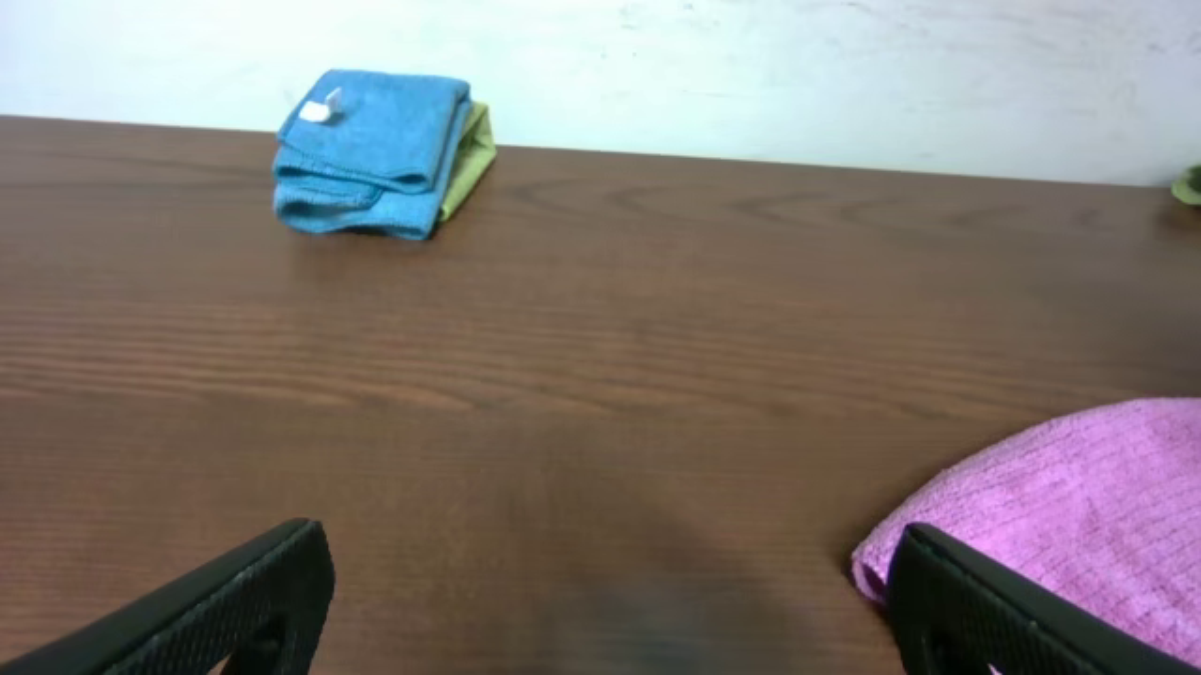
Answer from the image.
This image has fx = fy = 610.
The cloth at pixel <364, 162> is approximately 11.7cm in width.
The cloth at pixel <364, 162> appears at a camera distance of 43.4cm.
